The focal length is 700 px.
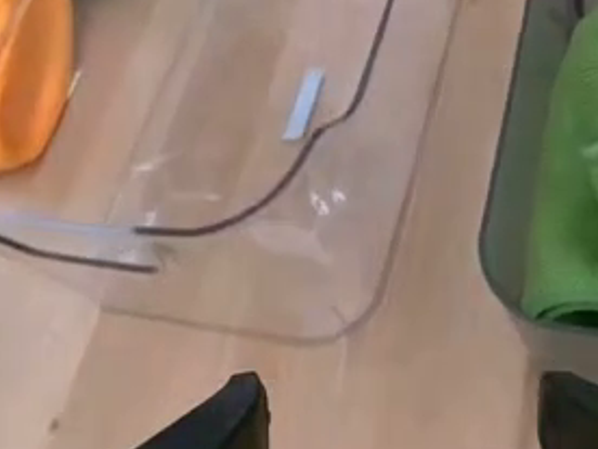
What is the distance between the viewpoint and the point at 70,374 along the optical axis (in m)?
0.31

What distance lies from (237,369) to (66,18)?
0.806 ft

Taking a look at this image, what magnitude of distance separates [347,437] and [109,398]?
109 millimetres

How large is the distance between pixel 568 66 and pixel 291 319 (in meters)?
0.14

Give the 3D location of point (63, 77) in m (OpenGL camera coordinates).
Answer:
(-0.131, 0.082, -0.410)

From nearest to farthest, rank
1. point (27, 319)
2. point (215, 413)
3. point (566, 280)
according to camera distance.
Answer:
point (215, 413), point (566, 280), point (27, 319)

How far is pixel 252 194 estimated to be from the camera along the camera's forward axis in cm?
33.1

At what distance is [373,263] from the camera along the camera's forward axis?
11.48 inches

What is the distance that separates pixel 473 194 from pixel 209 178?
12.7 cm

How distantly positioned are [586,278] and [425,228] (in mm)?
102

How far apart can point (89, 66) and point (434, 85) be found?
205 millimetres

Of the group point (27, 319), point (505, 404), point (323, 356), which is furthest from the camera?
point (27, 319)

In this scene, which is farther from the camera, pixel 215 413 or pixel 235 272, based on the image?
pixel 235 272

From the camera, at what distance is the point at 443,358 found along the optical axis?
261 millimetres

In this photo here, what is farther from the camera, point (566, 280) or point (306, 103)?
point (306, 103)

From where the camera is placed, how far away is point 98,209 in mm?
359

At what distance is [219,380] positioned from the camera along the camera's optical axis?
0.29 m

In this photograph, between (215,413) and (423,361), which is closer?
(215,413)

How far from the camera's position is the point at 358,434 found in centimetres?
25.7

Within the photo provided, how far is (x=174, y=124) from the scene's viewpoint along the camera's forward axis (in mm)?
371

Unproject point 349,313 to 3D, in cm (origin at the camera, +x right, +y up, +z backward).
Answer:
(2.1, -3.6, -28.4)

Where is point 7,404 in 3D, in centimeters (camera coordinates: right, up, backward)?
(-13.1, -8.2, -31.7)

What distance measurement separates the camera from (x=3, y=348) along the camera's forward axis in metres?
0.33
